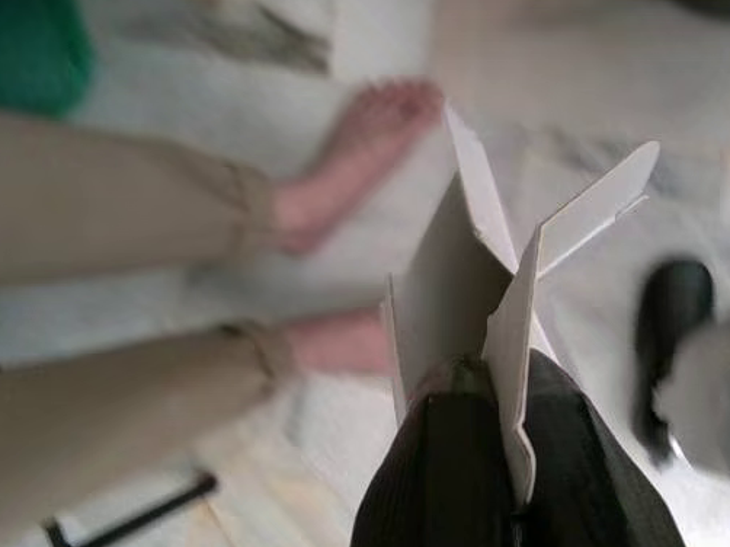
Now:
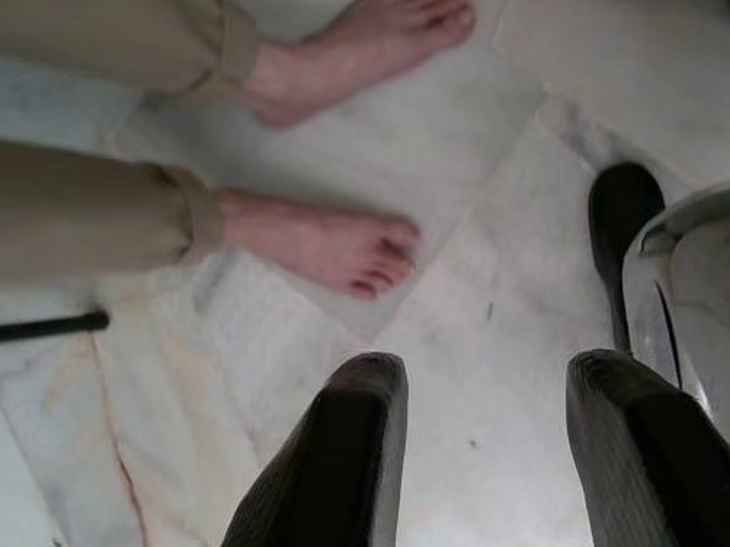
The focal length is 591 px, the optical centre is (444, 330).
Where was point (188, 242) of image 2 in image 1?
[268, 379]
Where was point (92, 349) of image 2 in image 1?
[210, 514]
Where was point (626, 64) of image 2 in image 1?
[588, 77]
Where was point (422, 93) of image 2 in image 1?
[420, 174]
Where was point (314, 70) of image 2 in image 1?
[323, 191]
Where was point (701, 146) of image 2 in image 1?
[687, 116]
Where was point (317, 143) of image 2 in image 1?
[345, 253]
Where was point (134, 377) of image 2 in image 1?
[255, 526]
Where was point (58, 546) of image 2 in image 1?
out of view
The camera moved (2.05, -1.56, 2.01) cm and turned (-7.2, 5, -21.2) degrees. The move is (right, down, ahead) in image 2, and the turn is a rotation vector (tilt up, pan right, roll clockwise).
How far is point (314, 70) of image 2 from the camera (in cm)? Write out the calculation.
Same point in image 1: (323, 191)
Lens distortion: small
Without the rotation = (323, 191) rotated by (7.2, -5, 21.2) degrees = (340, 61)
Parallax in x = 340 − 314 = 26 px
Pixels from centre = 340 − 444 = -104 px
Depth = (focal length × move right − pixels from centre × move ahead) / parallax = (591 × 2.05 − (-104) × 2.01) / 26 = (1211.55 − (-209.04)) / 26 = 1420.59 / 26 = 54.6 cm
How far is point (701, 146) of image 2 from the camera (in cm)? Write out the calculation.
Same point in image 1: (687, 116)
Lens distortion: small
Without the rotation = (687, 116) rotated by (7.2, -5, 21.2) degrees = (713, 136)
Parallax in x = 713 − 701 = 12 px
Pixels from centre = 713 − 444 = 269 px
Depth = (focal length × move right − pixels from centre × move ahead) / parallax = (591 × 2.05 − 269 × 2.01) / 12 = (1211.55 − 540.69) / 12 = 670.86 / 12 = 55.9 cm
